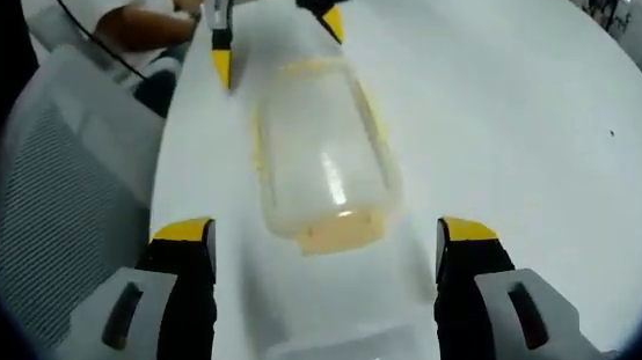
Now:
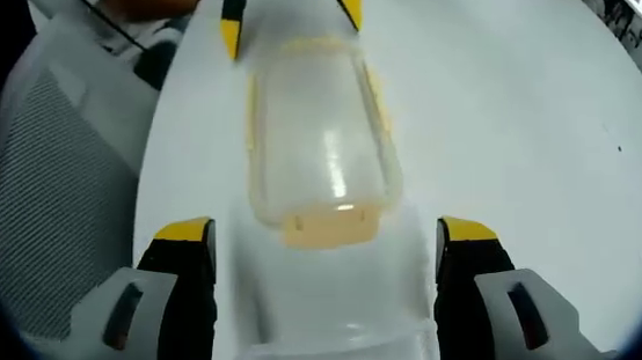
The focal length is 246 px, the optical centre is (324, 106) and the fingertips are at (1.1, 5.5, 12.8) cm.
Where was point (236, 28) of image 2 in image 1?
[227, 57]
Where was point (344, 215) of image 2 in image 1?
[351, 220]
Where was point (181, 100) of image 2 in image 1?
[186, 127]
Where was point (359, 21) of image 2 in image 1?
[342, 38]
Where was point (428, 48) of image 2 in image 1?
[416, 60]
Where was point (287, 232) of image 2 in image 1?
[298, 238]
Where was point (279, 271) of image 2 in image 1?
[293, 275]
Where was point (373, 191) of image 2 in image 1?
[375, 196]
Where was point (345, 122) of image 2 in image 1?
[343, 134]
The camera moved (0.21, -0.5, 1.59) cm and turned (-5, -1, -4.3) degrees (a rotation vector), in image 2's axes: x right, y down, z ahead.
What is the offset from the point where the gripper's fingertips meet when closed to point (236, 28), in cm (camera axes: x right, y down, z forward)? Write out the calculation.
In image 1: (227, 57)
Lens distortion: small
Corrected for the turn = (227, 57) rotated by (5, 1, 4.3) degrees = (235, 27)
Disparity in x = 235 - 236 = -1 px, too small to triangulate
Estimated depth: about 23.4 cm
Right of the camera: about -9.0 cm
Down from the camera: about -8.1 cm
From the fingertips = (right, down, depth) - fingertips = (-9.0, -8.1, 23.4) - (1.1, 5.5, 12.8) = (-10.1, -13.6, 10.6) cm
Would closing now pinch that exact spot? no
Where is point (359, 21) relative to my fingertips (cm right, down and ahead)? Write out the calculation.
In image 1: (342, 38)
Lens distortion: small
Corrected for the turn = (342, 38) rotated by (5, 1, 4.3) degrees = (353, 16)
Disparity in x = 353 - 359 = -6 px, too small to triangulate
Estimated depth: about 26.0 cm
Right of the camera: about 4.0 cm
Down from the camera: about -9.4 cm
From the fingertips = (right, down, depth) - fingertips = (4.0, -9.4, 26.0) - (1.1, 5.5, 12.8) = (2.9, -14.9, 13.2) cm
Would closing now pinch that exact spot? no
